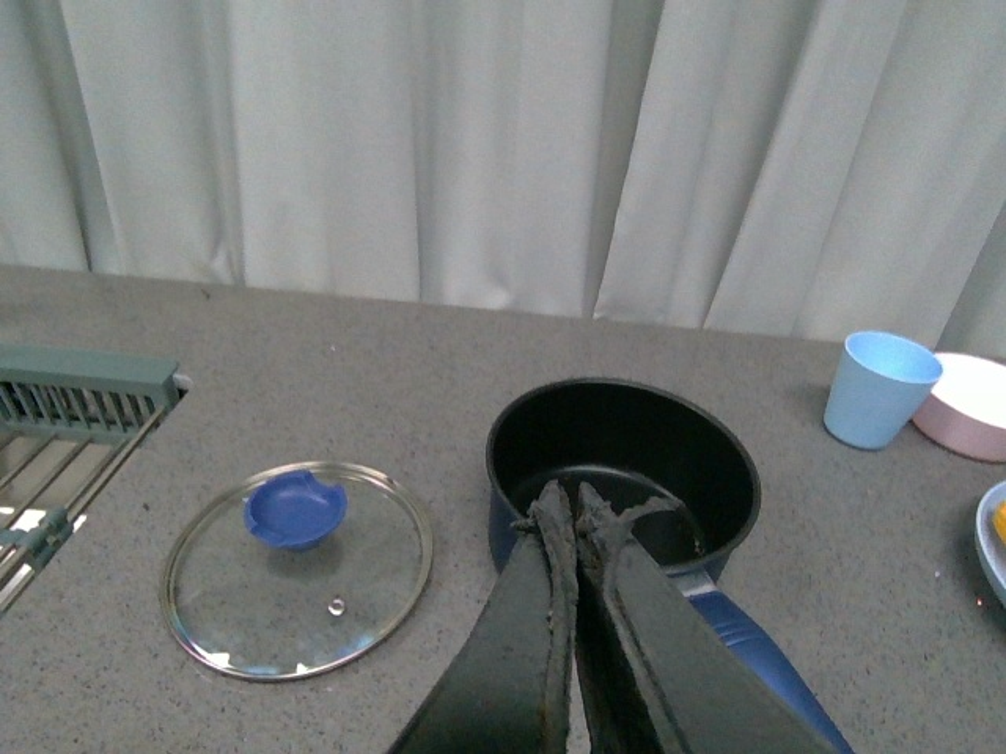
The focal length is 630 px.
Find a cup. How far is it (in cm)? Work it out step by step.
Location: (865, 417)
Edges: (862, 449), (900, 337)
Span in the image = sqrt((900 - 862)^2 + (449 - 337)^2) = 118 px
Actual span ≈ 10.5 cm
Distance = focal length * actual span / span in the image = 630 * 10.5 / 118 = 56.1 cm
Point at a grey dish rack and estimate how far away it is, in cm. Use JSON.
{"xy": [79, 409], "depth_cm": 60.5}
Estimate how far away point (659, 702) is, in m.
0.06
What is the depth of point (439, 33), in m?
0.57
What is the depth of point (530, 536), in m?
0.08
